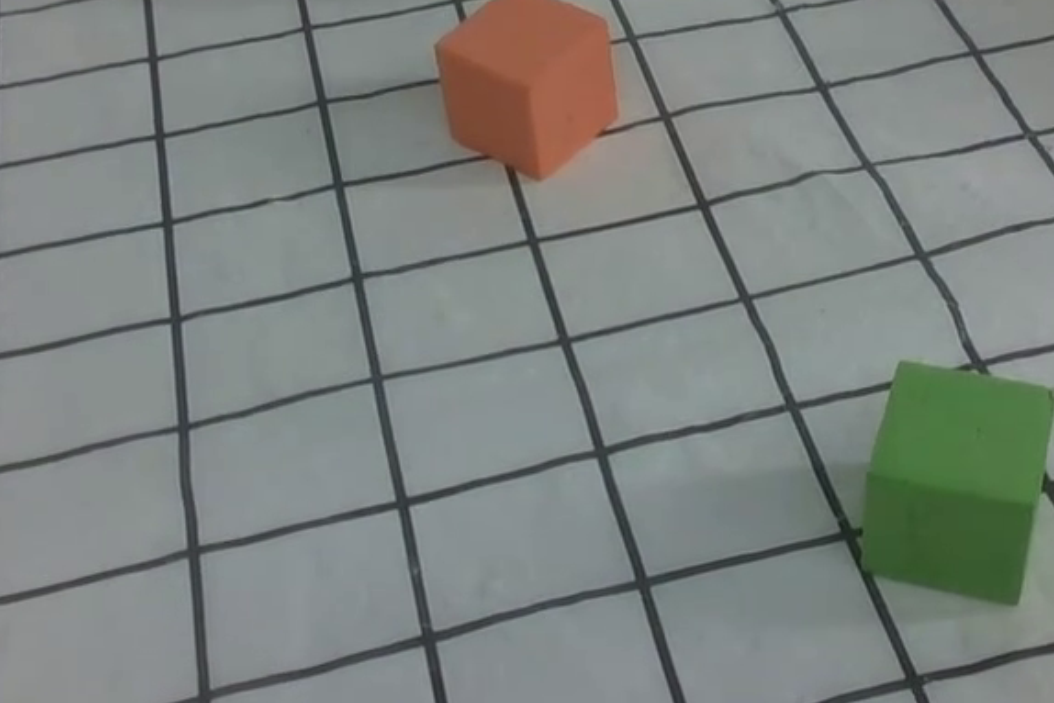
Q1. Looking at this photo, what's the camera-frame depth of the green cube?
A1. 0.345 metres

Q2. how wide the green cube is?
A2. 0.034 metres

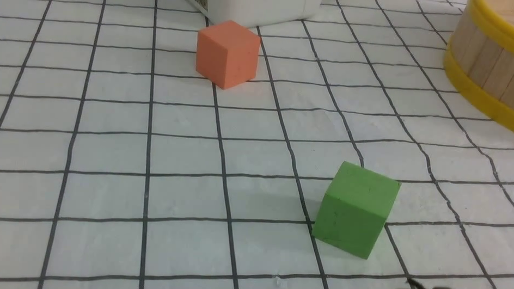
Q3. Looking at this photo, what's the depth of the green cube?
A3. 0.266 metres

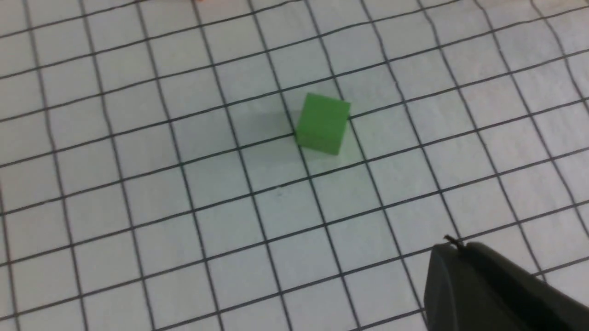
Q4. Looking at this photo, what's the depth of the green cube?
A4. 0.312 metres

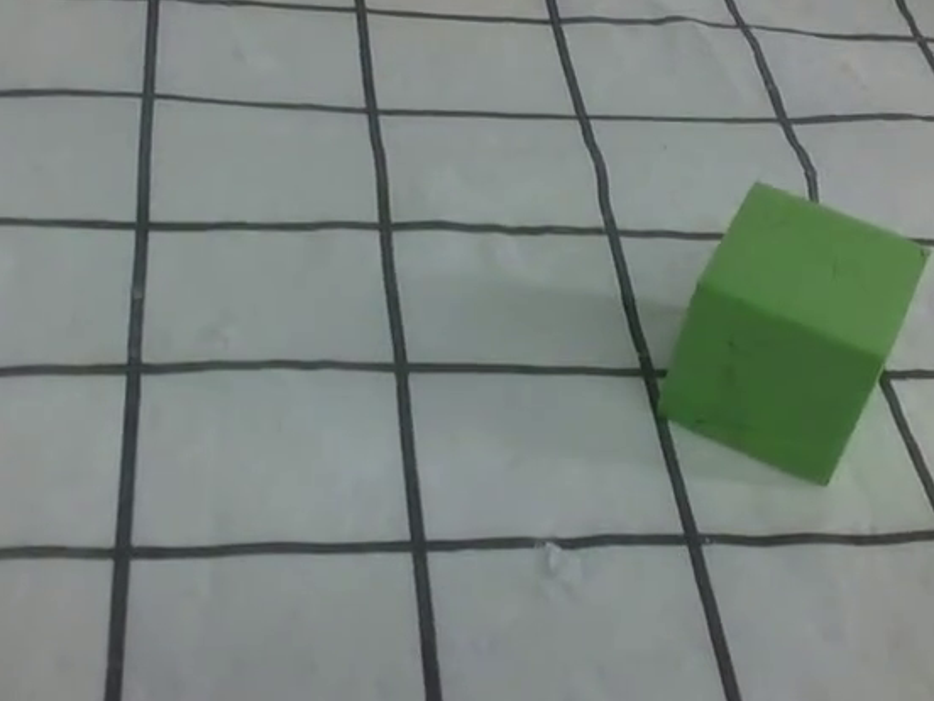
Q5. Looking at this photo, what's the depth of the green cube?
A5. 0.263 metres

